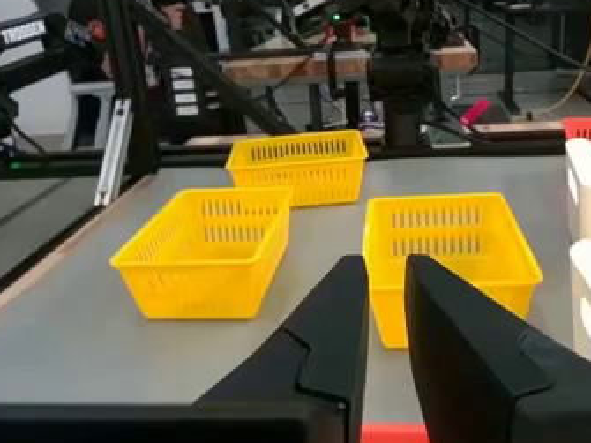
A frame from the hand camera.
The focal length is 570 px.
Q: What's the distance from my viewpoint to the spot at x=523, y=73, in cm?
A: 363.3 centimetres
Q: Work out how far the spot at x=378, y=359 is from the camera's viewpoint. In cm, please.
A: 38.2 centimetres
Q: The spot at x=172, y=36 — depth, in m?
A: 0.716 metres
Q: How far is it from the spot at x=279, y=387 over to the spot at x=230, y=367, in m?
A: 0.343 metres
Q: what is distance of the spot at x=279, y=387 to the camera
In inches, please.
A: 2.4 inches
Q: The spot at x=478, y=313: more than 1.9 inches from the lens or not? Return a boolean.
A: True
